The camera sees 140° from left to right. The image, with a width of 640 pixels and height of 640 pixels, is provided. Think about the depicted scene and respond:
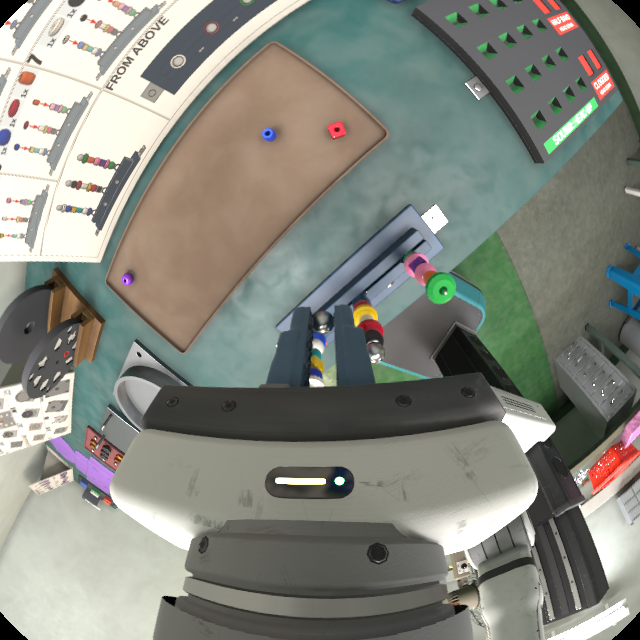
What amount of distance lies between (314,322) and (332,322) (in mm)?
11

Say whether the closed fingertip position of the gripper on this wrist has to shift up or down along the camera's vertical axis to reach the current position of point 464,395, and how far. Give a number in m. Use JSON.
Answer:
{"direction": "down", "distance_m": 0.022}

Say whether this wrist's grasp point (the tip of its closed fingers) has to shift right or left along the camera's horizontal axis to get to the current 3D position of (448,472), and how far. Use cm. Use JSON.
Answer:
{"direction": "right", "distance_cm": 2.6}

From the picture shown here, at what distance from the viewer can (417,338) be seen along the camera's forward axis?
0.90 meters

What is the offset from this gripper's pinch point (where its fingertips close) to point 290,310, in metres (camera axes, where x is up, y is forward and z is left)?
(0.011, 0.131, 0.036)

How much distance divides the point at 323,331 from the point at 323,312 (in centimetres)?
1.1

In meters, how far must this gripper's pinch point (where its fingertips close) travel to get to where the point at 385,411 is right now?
0.10

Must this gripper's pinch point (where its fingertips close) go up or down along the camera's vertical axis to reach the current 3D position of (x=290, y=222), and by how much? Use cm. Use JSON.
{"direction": "up", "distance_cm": 9.6}

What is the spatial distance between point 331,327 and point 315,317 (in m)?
0.01

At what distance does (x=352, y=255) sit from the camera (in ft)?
0.84

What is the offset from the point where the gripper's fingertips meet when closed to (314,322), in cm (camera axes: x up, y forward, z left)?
(-0.2, -0.8, 0.5)

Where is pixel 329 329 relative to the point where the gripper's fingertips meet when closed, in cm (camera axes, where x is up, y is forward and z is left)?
(-0.6, -0.8, -0.4)

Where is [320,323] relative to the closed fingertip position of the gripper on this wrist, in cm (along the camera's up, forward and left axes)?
(-0.2, -1.0, 0.2)

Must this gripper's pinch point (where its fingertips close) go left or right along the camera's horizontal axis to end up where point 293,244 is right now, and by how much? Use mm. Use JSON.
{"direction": "left", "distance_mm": 29}

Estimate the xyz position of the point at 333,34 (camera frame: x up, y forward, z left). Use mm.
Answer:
(286, 148, -14)

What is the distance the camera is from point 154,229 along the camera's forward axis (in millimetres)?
247

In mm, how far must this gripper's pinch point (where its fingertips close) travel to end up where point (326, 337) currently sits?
115

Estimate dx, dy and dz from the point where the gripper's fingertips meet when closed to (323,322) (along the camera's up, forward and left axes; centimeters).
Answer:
(-0.2, -1.0, 0.0)

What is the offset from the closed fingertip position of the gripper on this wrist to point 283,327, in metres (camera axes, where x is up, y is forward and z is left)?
(-0.009, 0.132, 0.044)

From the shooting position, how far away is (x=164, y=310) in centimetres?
29.6
